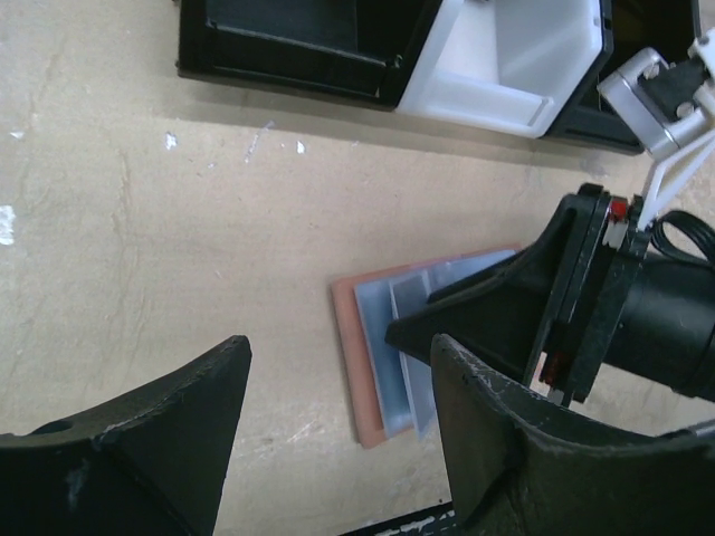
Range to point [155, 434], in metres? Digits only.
0.078
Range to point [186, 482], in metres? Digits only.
0.092
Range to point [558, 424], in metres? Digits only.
0.073
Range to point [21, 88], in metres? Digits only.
0.196
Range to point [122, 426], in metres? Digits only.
0.073
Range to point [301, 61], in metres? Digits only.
0.218
